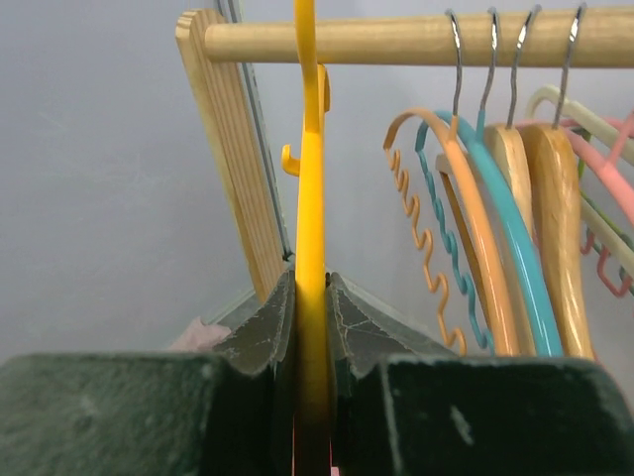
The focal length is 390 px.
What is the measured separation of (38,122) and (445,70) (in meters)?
0.557

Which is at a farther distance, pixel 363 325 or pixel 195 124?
pixel 195 124

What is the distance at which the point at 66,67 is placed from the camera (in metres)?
0.544

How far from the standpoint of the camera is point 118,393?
0.107 feet

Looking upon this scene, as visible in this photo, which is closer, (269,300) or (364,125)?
(269,300)

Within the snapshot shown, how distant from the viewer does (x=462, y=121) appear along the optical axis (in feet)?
0.903

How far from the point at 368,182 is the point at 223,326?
1.368 ft

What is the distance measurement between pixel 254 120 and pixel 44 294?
0.484 metres

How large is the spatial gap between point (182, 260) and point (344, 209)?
1.149 feet

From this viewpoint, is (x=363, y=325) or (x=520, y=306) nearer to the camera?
(x=363, y=325)

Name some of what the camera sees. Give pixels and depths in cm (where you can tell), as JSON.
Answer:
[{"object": "wooden rail", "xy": [396, 40], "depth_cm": 23.2}, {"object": "yellow hanger", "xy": [310, 178]}]

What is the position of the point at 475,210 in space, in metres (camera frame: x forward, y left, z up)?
(0.227, -0.093, 0.017)

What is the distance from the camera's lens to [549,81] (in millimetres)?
389

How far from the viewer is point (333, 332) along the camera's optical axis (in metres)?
0.098

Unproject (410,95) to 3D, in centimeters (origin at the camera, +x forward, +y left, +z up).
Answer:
(51.6, -12.6, 19.2)

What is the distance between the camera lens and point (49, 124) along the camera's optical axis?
55.3 centimetres

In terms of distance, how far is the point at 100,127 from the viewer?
23.74 inches

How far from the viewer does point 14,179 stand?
545 millimetres
